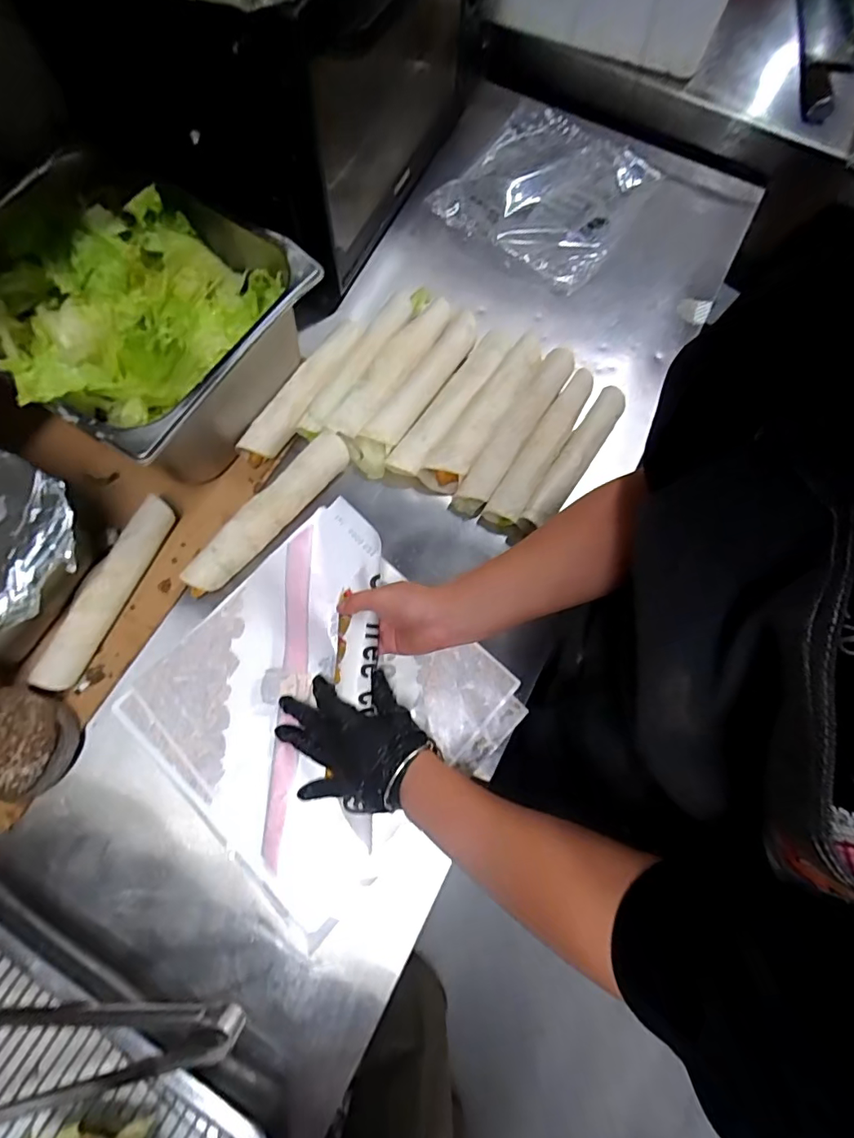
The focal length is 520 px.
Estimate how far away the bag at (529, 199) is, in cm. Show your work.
Edges: (478, 155), (612, 249)
Actual span: about 22.8 cm
Span in the image = sqrt((612 - 478)^2 + (249 - 155)^2) = 164 px
Depth = focal length * actual span / span in the image = 520 * 22.8 / 164 = 72.3 cm
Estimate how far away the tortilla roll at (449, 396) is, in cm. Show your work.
Edges: (502, 333), (396, 474)
Actual span: about 21.0 cm
Span in the image = sqrt((502 - 396)^2 + (474 - 333)^2) = 176 px
Depth = focal length * actual span / span in the image = 520 * 21.0 / 176 = 62.0 cm
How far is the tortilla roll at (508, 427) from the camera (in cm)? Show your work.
Edges: (567, 350), (459, 514)
Actual span: about 22.5 cm
Span in the image = sqrt((567 - 459)^2 + (514 - 350)^2) = 196 px
Depth = focal length * actual span / span in the image = 520 * 22.5 / 196 = 59.7 cm
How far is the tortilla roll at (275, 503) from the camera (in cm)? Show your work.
Edges: (189, 589), (343, 440)
Actual span: about 23.3 cm
Span in the image = sqrt((343 - 189)^2 + (589 - 440)^2) = 214 px
Depth = focal length * actual span / span in the image = 520 * 23.3 / 214 = 56.6 cm
